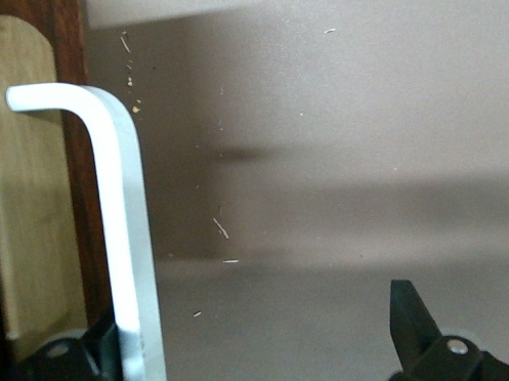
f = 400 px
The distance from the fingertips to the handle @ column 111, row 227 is 7.6 cm.
